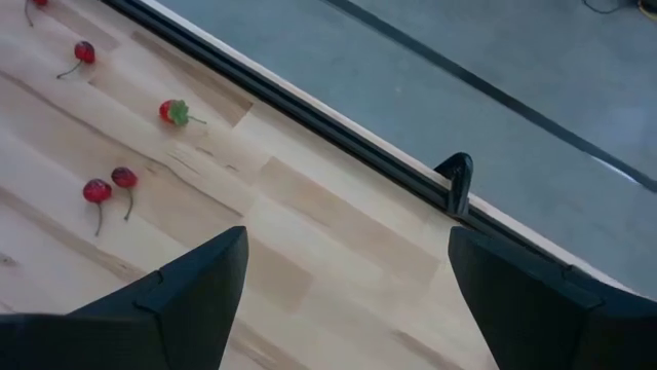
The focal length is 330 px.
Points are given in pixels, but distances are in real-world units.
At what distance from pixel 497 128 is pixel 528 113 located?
0.719 ft

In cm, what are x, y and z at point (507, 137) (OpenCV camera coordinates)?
(83.5, -21.1, 153.9)

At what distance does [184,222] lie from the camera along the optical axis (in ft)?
1.113

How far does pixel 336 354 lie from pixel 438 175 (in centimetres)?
23.1

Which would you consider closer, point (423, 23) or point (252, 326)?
point (252, 326)

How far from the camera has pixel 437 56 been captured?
5.351ft

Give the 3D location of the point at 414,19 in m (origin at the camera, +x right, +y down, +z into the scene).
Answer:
(0.443, -0.836, 1.696)

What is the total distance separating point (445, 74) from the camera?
1599 mm

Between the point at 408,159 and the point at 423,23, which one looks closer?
the point at 408,159

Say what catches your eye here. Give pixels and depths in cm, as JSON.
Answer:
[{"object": "small strawberry", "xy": [172, 113], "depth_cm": 36.1}, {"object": "single cherry", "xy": [83, 53], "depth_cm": 36.6}]

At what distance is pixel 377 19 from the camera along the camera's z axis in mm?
1643

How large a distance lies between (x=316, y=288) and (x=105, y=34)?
387 mm

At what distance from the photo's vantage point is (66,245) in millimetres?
312

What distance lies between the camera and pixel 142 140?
36.0 centimetres

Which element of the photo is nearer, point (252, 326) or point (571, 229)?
point (252, 326)

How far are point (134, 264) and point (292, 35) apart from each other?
1.402m

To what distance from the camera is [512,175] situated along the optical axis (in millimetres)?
1470

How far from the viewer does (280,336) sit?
0.320 m
